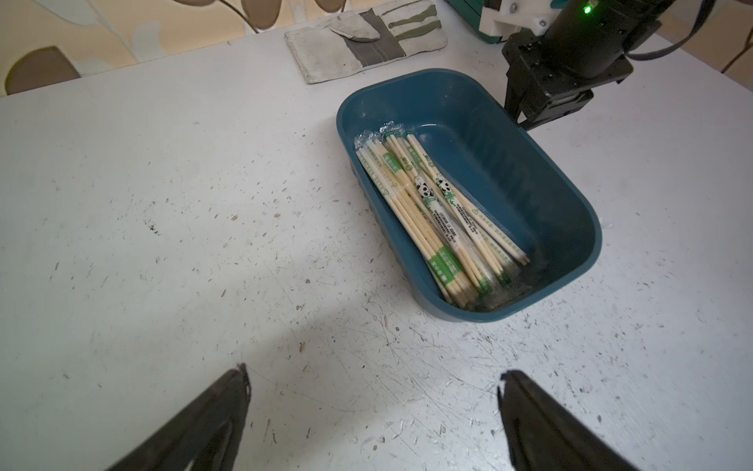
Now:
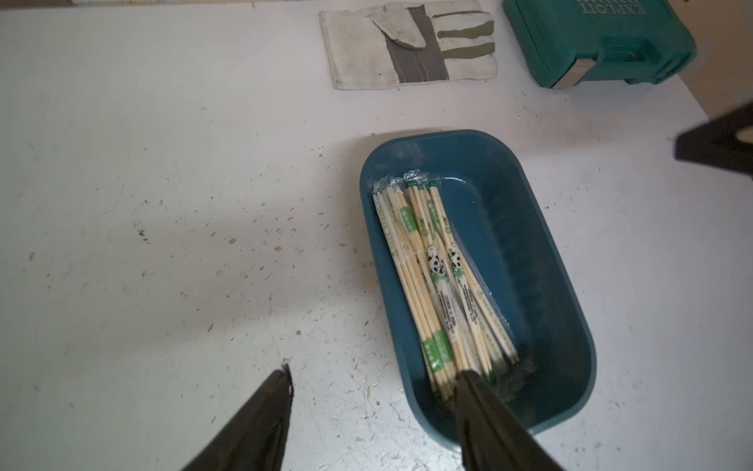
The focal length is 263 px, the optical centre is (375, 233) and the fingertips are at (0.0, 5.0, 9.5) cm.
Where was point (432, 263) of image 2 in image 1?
[421, 190]
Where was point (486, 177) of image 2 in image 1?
[455, 112]
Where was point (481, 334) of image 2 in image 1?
[484, 242]
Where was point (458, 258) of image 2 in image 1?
[446, 184]
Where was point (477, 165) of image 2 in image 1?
[444, 104]
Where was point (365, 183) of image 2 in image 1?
[346, 142]
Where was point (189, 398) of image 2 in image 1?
[210, 359]
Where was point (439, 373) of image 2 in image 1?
[451, 283]
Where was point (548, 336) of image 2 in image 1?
[549, 228]
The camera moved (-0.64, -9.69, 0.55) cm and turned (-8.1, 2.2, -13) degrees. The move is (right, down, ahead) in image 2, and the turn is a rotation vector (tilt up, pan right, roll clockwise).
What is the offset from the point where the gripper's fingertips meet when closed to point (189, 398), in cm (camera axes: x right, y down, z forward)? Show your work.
Match in image 1: (210, 359)
Lens distortion: small
With the camera's turn undone = (210, 359) rotated by (8.1, -2.2, 13) degrees = (184, 279)
Shift in y = 279 - 398 = -119 px
Pixels from centre = 279 - 233 = 46 px
Depth = (focal length · move down - pixels from centre · move ahead) / shift = (263 · (-9.69) - 46 · 0.55) / (-119) = (-2548.47 - 25.3) / (-119) = -2573.77 / (-119) = 21.6 cm
Right of the camera ≈ -15.3 cm
Down from the camera ≈ 12.7 cm
Offset = (right, down, depth) - fingertips = (-15.3, 12.7, 21.6) - (0.0, 5.0, 9.5) = (-15.3, 7.7, 12.1) cm
Between the fingers? no
